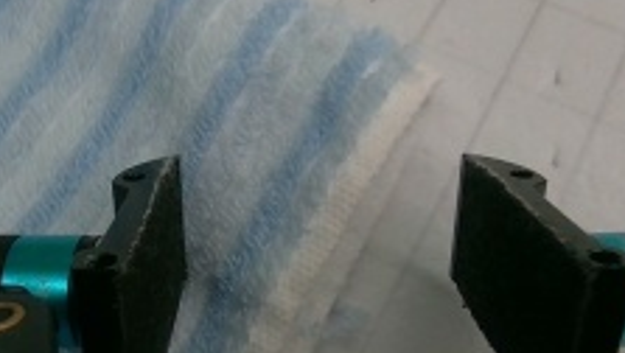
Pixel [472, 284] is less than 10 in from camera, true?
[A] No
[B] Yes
B
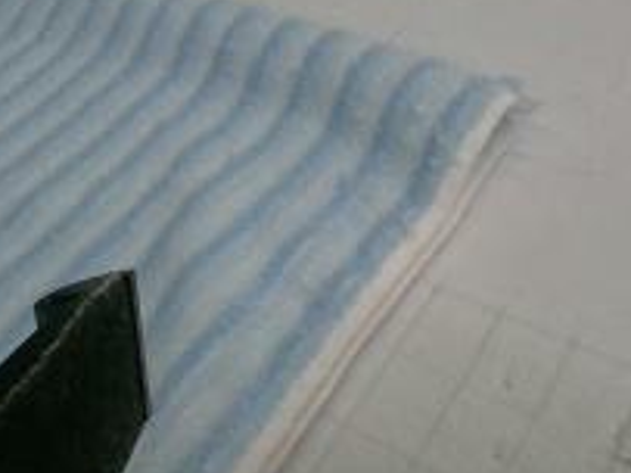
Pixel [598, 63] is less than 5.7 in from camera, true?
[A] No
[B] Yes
A
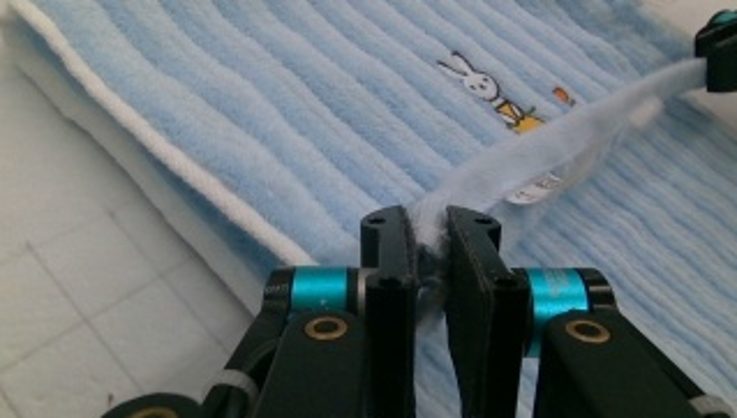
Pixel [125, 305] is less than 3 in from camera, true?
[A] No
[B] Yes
A
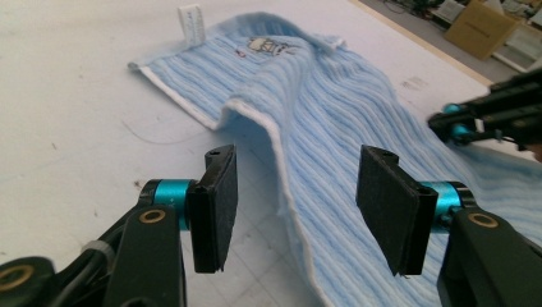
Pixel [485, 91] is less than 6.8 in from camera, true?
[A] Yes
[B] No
B
